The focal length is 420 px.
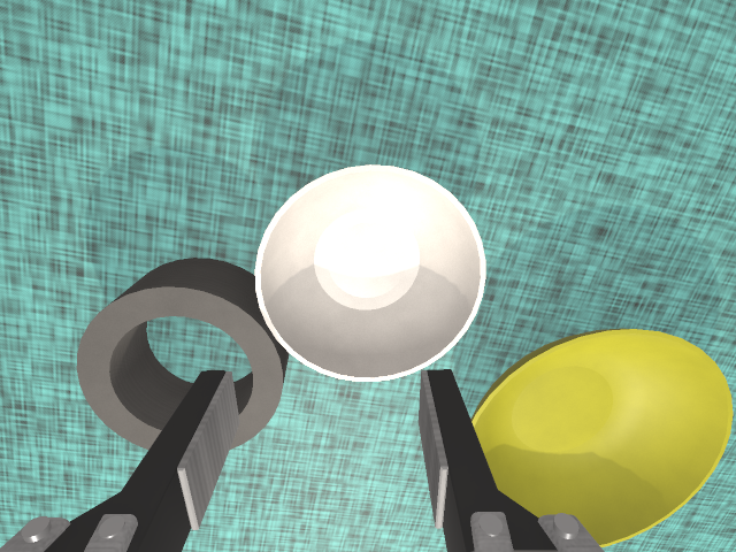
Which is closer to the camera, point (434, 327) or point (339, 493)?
point (434, 327)

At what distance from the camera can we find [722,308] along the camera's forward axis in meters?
0.298

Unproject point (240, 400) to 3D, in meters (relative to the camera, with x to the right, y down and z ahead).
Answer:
(-0.078, 0.077, 0.259)

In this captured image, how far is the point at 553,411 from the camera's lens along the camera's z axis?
31.4 cm

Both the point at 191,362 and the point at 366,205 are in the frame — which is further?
the point at 191,362

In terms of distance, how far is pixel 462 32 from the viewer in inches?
8.87

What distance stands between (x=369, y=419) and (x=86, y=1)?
0.297 metres

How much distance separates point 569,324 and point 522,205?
96 mm

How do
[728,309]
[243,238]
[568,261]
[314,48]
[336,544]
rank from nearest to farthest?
[314,48]
[243,238]
[568,261]
[728,309]
[336,544]

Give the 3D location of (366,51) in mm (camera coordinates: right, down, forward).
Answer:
(-1, -120, 225)

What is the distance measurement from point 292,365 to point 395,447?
10.5cm

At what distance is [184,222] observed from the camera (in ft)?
0.817

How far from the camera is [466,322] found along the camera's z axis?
23.9 centimetres

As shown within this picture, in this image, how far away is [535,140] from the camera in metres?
0.248

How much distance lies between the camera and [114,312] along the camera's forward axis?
8.45 inches

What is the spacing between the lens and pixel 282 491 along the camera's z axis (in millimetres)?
326

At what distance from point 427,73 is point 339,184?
8.0 cm
